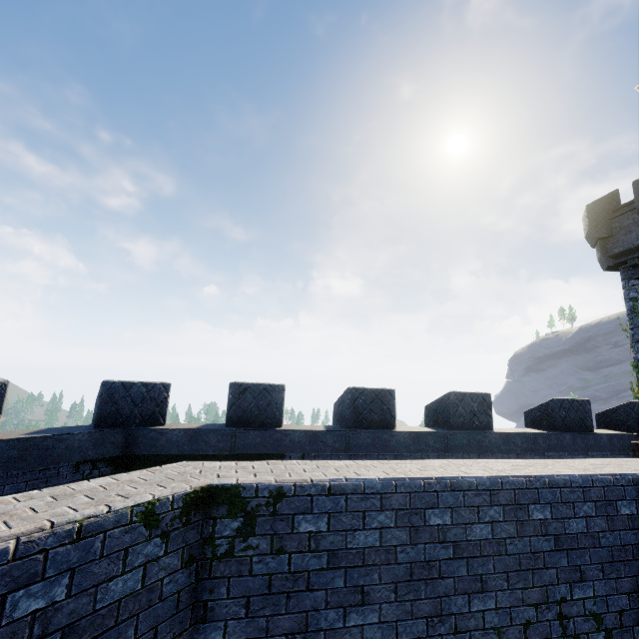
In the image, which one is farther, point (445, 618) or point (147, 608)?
point (445, 618)

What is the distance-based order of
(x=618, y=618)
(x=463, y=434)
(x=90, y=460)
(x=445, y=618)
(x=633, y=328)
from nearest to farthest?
(x=445, y=618) → (x=618, y=618) → (x=90, y=460) → (x=463, y=434) → (x=633, y=328)

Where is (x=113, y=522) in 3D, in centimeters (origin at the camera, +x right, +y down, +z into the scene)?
(-170, 167, 263)

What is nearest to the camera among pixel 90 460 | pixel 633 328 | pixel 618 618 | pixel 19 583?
pixel 19 583

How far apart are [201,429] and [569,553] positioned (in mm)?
6622

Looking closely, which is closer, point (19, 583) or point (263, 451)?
point (19, 583)

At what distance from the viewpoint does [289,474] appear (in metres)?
3.83

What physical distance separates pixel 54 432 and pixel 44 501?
13.3 feet

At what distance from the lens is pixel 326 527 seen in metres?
3.59

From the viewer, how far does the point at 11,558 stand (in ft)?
6.92

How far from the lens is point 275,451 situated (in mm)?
7367

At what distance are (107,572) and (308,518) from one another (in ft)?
6.15

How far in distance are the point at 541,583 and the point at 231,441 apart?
578cm

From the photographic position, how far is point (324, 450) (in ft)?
25.0

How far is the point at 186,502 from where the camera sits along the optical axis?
318cm

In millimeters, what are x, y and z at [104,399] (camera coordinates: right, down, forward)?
(-4512, 1685, 6699)

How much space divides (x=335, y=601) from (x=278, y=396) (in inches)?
187

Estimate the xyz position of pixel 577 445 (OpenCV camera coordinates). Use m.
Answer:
(7.43, 3.64, 9.20)

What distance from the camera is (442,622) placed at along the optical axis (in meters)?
3.67

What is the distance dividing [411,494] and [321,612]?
1.56m

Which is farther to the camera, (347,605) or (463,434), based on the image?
(463,434)

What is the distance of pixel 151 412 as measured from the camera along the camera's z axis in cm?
716

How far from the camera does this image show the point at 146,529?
2842mm
